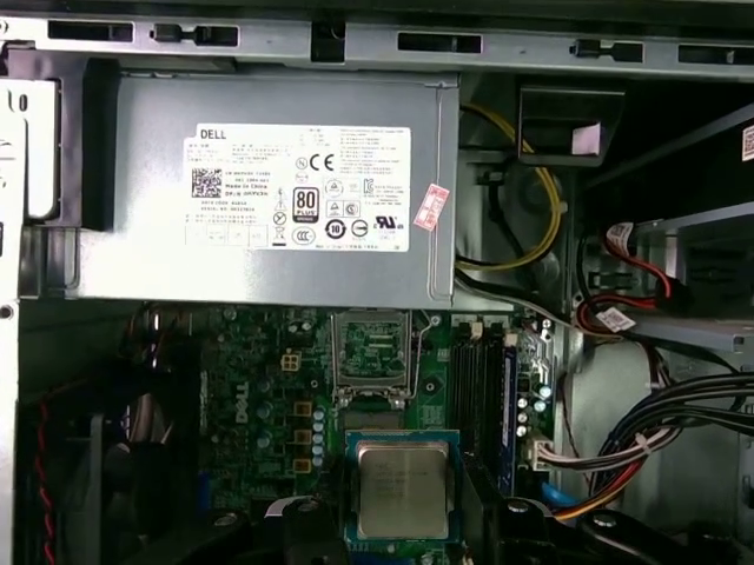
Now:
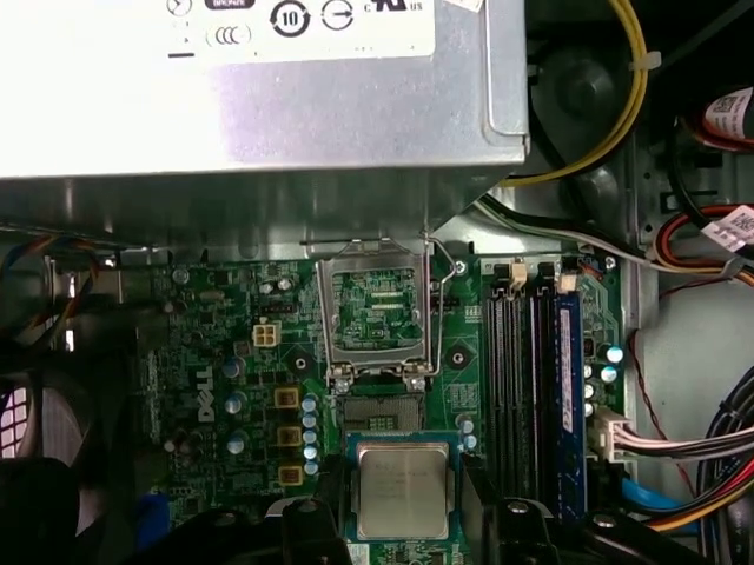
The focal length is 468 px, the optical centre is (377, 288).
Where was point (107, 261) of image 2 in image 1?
hidden
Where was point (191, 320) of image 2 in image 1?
[235, 347]
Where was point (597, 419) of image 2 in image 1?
[529, 439]
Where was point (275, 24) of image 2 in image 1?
[327, 231]
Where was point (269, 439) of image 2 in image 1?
[287, 438]
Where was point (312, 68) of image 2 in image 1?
[345, 255]
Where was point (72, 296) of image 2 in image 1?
[157, 327]
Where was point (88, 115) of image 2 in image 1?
[229, 272]
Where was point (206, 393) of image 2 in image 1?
[243, 401]
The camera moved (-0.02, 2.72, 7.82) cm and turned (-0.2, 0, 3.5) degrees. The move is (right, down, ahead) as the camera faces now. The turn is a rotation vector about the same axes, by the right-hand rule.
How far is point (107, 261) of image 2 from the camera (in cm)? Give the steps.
Match in image 1: hidden, so can't triangulate
Estimated depth ≈ 21.5 cm
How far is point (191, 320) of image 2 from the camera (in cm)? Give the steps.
Match in image 1: (235, 347)
Lens distortion: small
Without the rotation = (235, 347) rotated by (0.2, 0, -3.5) degrees = (239, 354)
Shift in x = 239 - 191 = 48 px
Pixels from centre = 239 - 377 = -138 px
Depth = (focal length * move right - pixels from centre * move ahead) / shift = (468 * (-0.02) - (-138) * 7.82) / 48 = (-9.36 - (-1079.16)) / 48 = 1069.8 / 48 = 22.3 cm
